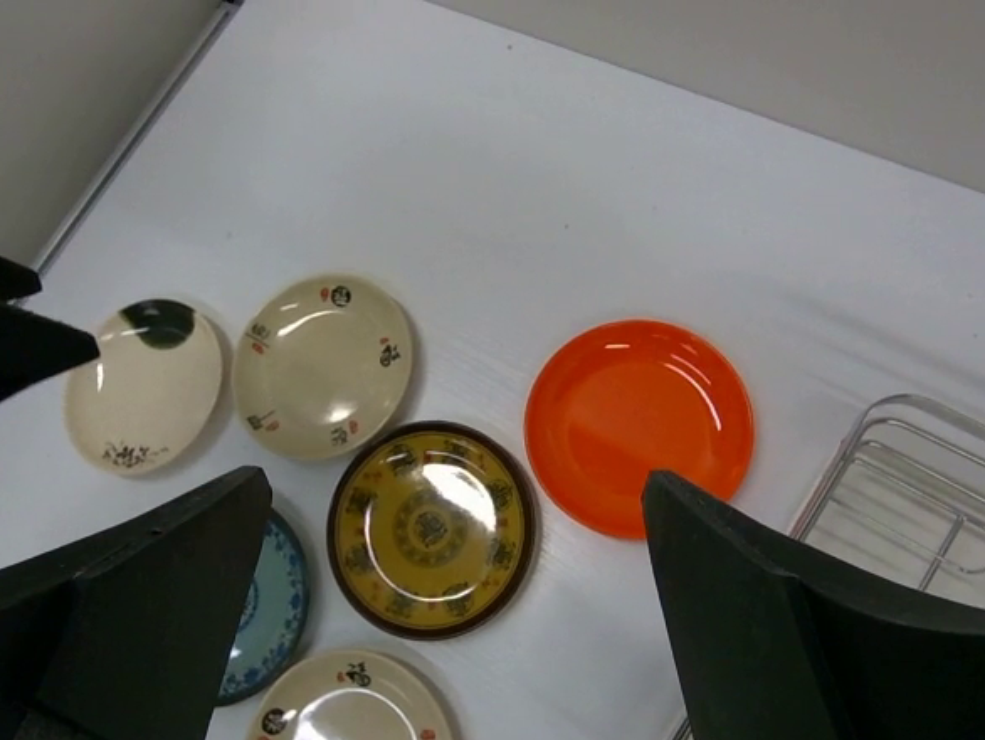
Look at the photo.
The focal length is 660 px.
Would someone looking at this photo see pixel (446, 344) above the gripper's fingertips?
Yes.

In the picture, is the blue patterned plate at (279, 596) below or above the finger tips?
Below.

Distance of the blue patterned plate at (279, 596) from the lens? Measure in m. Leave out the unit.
0.481

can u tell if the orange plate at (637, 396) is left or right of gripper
right

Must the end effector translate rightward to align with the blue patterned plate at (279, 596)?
No.

